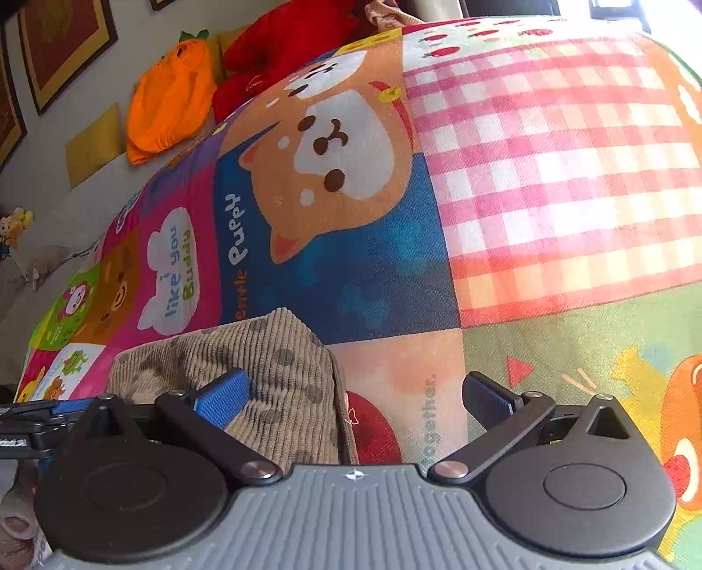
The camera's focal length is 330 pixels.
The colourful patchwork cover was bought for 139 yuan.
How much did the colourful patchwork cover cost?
It cost 139 yuan.
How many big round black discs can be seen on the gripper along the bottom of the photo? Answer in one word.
Two
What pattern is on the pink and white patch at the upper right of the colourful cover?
It has a checked gingham pattern.
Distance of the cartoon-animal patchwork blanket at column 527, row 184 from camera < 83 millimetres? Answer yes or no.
No
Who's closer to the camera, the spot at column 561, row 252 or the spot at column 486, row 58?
The spot at column 561, row 252
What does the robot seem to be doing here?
It seems to be handling a piece of brown spotted corduroy fabric on a bed or sofa.
